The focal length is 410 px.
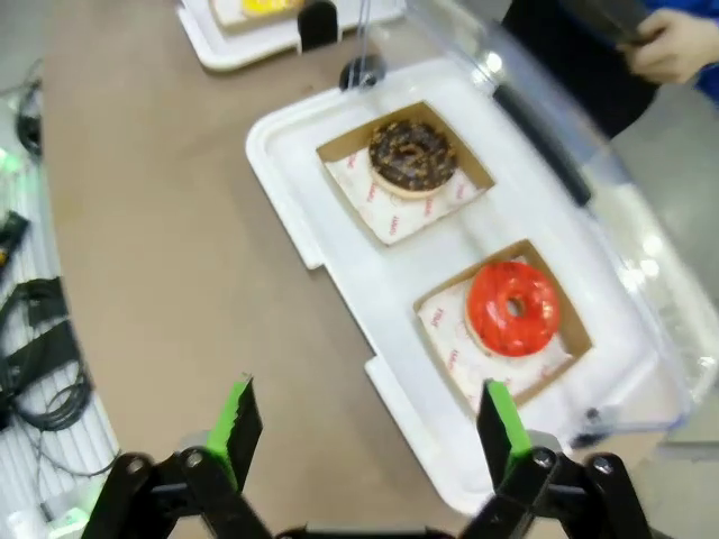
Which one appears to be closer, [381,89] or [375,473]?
[375,473]

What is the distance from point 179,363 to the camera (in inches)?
14.13

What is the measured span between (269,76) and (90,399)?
1.639ft

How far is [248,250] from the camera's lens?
0.396 m

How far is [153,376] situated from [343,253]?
0.224 metres

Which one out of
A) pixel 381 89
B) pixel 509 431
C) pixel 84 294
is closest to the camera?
pixel 509 431

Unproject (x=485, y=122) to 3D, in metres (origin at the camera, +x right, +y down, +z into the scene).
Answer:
(0.154, -0.190, 0.458)

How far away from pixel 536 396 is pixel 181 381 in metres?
0.344

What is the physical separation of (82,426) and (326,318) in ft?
1.336

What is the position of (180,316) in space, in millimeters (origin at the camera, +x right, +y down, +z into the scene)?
(-176, 37, 372)

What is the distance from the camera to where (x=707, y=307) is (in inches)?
9.11

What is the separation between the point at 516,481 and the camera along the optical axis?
83 mm

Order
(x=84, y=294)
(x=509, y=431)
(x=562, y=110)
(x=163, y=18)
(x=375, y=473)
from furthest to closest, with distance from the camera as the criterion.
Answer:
(x=163, y=18) → (x=84, y=294) → (x=375, y=473) → (x=562, y=110) → (x=509, y=431)

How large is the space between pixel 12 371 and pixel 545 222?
2.532ft

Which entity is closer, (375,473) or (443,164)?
(375,473)

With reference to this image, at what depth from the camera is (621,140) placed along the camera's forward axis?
1631mm

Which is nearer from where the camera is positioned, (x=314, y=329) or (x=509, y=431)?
(x=509, y=431)

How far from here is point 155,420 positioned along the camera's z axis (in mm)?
340

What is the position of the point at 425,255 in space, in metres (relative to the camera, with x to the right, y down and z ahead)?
(0.065, -0.023, 0.401)

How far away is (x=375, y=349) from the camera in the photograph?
35.2 cm

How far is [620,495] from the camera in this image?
0.072 m

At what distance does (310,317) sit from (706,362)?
34.3 cm

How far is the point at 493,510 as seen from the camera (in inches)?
2.88
